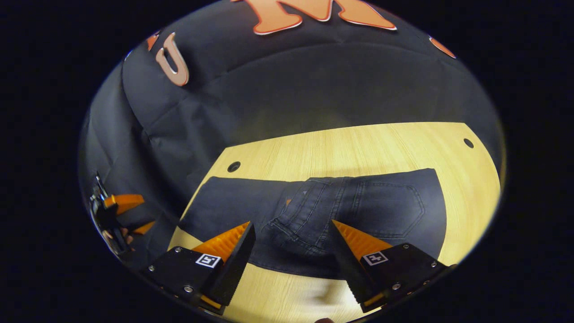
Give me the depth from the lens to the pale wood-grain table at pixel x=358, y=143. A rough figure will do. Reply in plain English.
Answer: The pale wood-grain table at pixel x=358, y=143 lies at roughly 36 centimetres from the camera.
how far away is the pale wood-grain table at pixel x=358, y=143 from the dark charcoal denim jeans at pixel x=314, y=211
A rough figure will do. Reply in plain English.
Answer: The actual distance between the dark charcoal denim jeans at pixel x=314, y=211 and the pale wood-grain table at pixel x=358, y=143 is close to 25 centimetres.
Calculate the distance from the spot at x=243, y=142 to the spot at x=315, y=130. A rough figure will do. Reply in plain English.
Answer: distance from the spot at x=243, y=142 to the spot at x=315, y=130 is roughly 29 centimetres
